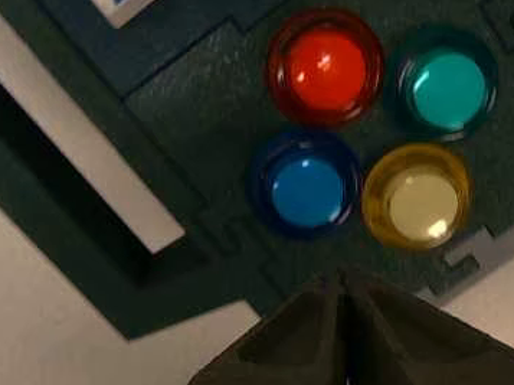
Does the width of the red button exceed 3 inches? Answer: no
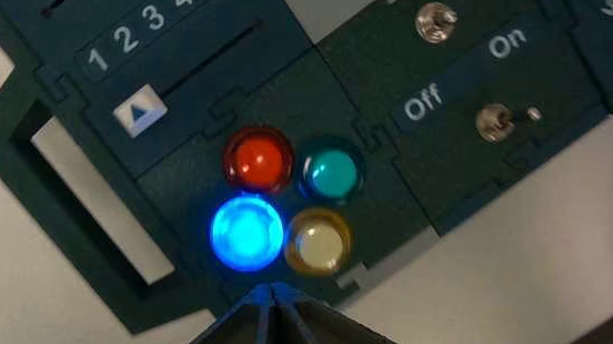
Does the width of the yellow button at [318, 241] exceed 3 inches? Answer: no
